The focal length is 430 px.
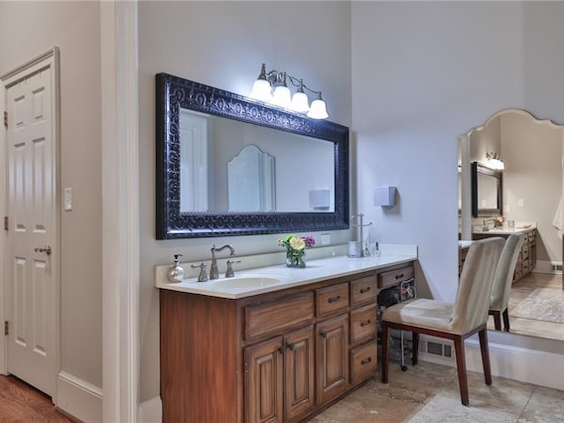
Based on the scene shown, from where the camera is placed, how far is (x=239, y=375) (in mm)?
1797

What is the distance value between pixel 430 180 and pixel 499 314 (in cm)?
104

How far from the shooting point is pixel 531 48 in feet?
9.38

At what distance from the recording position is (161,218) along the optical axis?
6.89ft

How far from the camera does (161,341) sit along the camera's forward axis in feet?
6.84

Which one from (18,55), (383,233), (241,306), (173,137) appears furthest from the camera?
(383,233)

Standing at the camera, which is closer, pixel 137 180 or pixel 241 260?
pixel 137 180

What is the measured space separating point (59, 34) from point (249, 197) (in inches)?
56.3

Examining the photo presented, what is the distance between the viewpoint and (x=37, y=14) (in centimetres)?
255

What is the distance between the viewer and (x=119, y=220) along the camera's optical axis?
1932mm

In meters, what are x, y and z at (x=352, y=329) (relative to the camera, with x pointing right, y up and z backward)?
(0.42, -0.70, -2.54)

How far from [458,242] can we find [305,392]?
1654 mm

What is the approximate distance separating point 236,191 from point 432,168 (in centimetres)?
156

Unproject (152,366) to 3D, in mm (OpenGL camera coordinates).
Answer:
(-633, -759, -2064)

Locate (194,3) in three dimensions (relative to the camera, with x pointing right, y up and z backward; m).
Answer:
(-0.49, 1.15, -2.34)

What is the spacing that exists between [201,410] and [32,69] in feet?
7.24

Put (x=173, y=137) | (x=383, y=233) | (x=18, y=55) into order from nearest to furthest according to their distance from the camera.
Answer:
(x=173, y=137)
(x=18, y=55)
(x=383, y=233)

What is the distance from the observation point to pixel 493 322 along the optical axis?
294 centimetres

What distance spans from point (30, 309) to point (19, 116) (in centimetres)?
122

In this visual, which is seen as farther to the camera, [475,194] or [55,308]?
[475,194]

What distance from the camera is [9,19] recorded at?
9.15ft

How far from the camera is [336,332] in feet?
7.86
